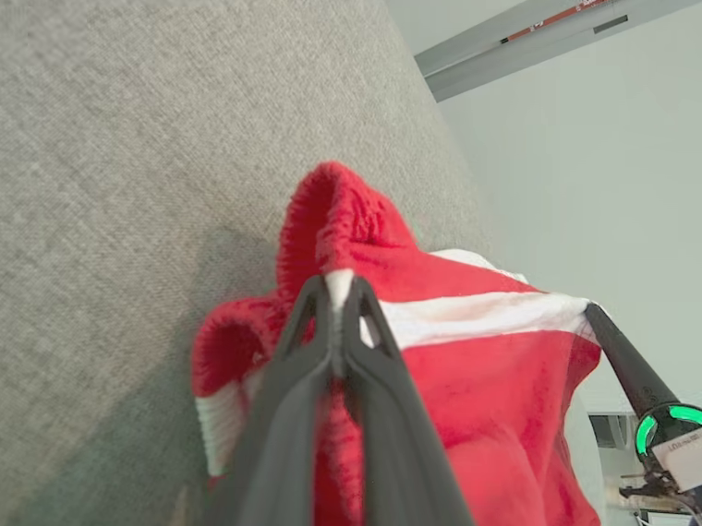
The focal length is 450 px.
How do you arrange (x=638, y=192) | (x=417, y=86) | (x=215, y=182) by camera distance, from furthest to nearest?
(x=638, y=192) > (x=417, y=86) > (x=215, y=182)

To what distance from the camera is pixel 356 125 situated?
0.680ft

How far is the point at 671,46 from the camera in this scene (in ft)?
1.716

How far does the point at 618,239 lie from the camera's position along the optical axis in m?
0.743

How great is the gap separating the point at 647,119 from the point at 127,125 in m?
0.665

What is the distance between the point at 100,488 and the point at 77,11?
4.57 inches

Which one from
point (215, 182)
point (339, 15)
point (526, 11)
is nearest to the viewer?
point (215, 182)

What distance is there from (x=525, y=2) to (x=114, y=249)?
57.9 cm

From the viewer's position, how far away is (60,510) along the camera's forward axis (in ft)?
0.292

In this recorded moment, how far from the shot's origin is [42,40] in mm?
100

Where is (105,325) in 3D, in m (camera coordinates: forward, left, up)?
(0.102, 0.058, -0.015)

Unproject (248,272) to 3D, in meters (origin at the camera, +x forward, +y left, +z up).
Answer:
(0.139, 0.032, -0.003)

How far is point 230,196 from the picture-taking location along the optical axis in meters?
0.138

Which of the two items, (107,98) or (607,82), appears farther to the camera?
(607,82)

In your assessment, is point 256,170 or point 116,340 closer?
point 116,340

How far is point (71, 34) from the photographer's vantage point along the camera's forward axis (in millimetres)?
106

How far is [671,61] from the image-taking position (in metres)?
0.534

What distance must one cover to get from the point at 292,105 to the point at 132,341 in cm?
10.8

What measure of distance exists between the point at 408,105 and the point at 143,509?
9.66 inches

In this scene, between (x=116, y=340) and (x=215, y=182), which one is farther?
(x=215, y=182)

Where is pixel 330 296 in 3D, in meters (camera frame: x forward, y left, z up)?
(0.095, 0.004, -0.007)

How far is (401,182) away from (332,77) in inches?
2.51

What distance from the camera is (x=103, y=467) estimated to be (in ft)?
0.318
